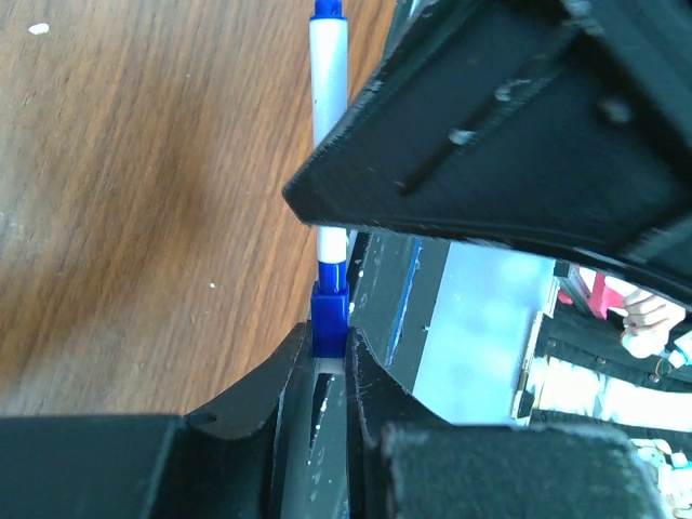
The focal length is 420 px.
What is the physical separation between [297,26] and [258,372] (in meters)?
0.188

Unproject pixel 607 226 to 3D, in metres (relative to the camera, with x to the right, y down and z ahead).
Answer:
(0.050, -0.007, 0.082)

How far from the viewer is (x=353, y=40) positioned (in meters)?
0.249

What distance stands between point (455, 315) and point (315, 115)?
1.061 feet

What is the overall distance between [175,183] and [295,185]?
8.4cm

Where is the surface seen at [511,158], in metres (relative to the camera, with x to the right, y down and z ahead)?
(0.033, -0.022, 0.088)

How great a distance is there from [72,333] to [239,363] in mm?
82

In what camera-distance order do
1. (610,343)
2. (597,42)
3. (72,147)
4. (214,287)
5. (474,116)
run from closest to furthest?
(597,42), (474,116), (72,147), (214,287), (610,343)

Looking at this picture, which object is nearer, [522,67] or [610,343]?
[522,67]

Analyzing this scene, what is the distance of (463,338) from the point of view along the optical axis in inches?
16.99

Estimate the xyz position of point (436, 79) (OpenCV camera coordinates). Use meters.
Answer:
(0.018, -0.040, 0.090)

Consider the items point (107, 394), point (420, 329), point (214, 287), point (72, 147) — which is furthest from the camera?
point (420, 329)

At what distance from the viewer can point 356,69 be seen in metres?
0.254

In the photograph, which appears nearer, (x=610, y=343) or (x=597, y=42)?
(x=597, y=42)

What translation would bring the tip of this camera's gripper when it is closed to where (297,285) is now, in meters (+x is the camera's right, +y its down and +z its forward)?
(-0.023, -0.011, 0.093)

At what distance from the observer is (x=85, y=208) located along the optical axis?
0.492 ft

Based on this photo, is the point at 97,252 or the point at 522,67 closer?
the point at 522,67

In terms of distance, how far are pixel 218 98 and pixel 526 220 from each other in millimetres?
150

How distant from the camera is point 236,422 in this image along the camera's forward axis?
0.223 feet

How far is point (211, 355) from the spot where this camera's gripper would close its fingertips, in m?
0.082

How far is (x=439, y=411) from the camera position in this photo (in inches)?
16.24

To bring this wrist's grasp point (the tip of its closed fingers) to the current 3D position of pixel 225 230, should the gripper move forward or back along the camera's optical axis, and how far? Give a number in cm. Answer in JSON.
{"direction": "forward", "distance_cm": 5.0}

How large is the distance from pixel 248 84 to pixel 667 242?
18.0 cm

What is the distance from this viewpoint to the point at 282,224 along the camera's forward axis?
0.226 meters

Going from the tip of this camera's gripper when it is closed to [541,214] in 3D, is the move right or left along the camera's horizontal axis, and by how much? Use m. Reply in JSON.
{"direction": "right", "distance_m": 0.047}

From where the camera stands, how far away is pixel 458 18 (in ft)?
0.275

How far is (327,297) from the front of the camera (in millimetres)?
132
